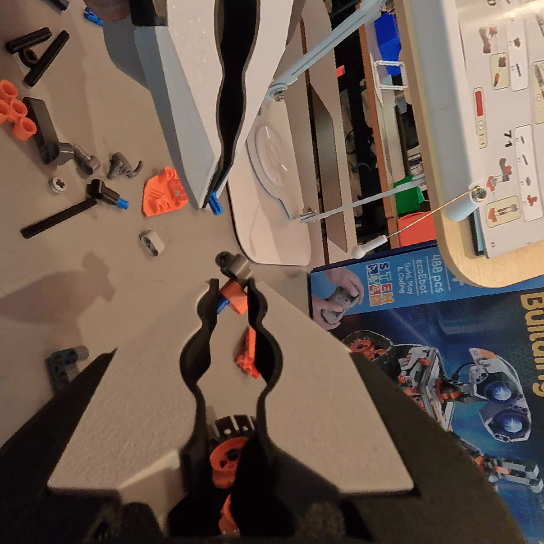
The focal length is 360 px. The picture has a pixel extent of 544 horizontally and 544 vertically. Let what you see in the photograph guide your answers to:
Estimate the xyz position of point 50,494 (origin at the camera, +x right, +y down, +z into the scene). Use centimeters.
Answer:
(-3.8, 3.8, 5.4)

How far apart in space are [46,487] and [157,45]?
0.394ft

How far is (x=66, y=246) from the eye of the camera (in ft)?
0.583

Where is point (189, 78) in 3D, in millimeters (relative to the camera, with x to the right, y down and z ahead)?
(-28, -61, 124)

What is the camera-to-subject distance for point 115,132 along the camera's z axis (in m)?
0.227

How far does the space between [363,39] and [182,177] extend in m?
2.267

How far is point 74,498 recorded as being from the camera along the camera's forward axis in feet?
0.175

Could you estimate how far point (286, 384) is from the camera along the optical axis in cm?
8.3

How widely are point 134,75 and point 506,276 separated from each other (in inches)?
12.08

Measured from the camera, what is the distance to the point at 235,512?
0.606ft

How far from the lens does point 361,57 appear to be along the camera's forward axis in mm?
2279

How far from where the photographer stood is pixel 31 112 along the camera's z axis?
0.174 metres

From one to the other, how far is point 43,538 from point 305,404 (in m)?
0.053

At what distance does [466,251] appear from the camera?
1.009 feet

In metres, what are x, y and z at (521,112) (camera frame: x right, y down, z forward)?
(0.181, -0.113, 0.310)

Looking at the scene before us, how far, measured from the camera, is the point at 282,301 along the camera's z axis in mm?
117
